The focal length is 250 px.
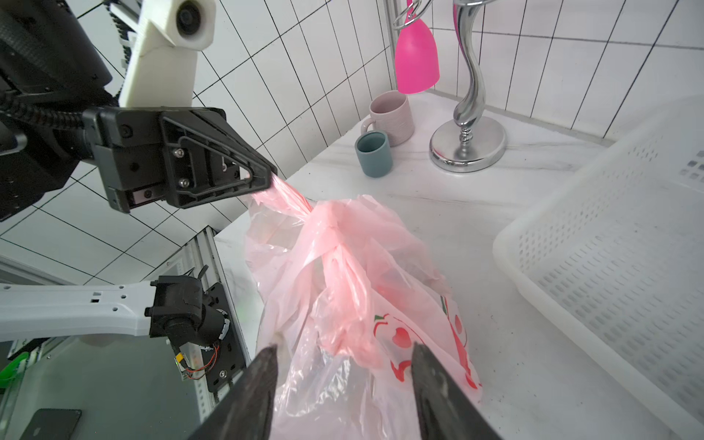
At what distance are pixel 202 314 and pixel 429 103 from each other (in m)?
0.698

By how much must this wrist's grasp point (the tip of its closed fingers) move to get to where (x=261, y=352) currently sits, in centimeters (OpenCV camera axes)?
(-2.9, -0.7, -0.8)

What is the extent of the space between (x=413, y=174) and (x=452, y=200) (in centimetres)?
10.6

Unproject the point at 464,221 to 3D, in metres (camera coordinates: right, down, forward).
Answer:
(0.220, 0.002, 0.442)

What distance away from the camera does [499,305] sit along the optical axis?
1.147 ft

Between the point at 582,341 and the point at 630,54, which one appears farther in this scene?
the point at 630,54

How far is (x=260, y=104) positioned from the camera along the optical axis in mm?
598

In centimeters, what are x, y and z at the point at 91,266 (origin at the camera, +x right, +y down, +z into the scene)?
(-57.9, 10.0, 56.8)

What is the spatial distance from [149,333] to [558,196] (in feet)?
1.935

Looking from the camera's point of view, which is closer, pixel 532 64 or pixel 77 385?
pixel 532 64

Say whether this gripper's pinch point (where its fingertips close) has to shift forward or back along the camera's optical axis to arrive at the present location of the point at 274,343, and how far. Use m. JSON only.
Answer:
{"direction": "forward", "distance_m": 0.071}

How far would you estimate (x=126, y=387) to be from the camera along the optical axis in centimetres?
48.5

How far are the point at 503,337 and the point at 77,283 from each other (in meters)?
0.862

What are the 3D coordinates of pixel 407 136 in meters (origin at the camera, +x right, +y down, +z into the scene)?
(0.162, -0.191, 0.606)

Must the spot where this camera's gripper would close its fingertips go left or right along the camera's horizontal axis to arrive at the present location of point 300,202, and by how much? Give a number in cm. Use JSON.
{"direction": "left", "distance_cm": 3.1}

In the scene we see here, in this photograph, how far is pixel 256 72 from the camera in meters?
0.558

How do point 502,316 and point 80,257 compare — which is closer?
point 502,316

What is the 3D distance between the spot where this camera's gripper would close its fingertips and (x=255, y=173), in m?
0.139

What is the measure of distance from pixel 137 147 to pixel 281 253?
0.119 m

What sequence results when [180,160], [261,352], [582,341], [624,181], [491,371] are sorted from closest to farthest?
[261,352], [180,160], [582,341], [491,371], [624,181]

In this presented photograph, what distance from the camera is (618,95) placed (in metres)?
0.402

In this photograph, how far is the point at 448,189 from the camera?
491mm

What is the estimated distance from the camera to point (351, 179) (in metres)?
0.602

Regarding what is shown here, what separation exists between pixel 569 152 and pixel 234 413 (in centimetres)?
60.4

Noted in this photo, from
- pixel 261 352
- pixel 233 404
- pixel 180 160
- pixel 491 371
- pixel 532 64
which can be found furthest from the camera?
pixel 532 64

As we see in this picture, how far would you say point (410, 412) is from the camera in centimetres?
14.6

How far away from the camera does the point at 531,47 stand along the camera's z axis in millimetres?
465
